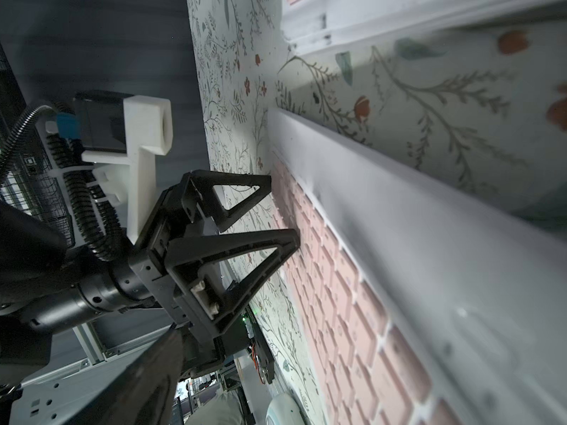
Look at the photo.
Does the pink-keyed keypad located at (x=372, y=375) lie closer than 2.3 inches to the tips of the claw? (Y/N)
Y.

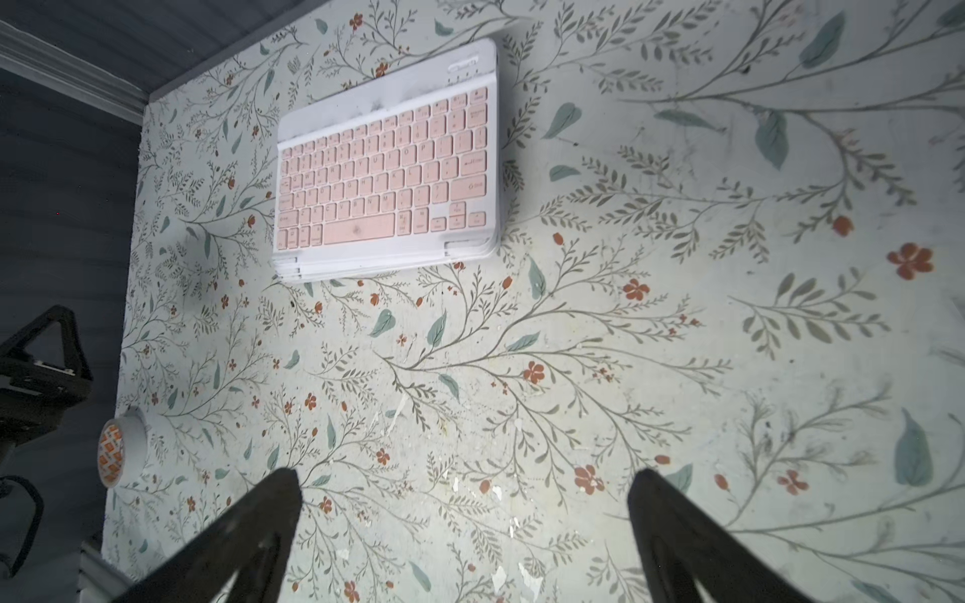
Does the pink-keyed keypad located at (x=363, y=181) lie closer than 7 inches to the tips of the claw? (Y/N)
N.

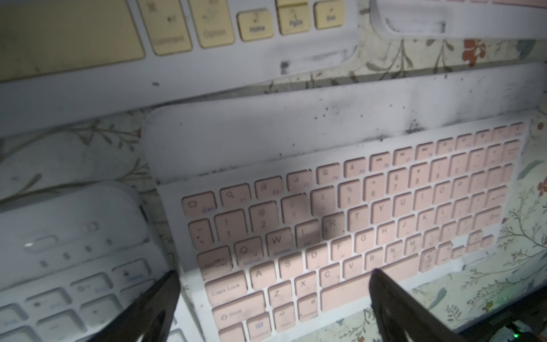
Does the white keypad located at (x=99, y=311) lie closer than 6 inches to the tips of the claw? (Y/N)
Y.

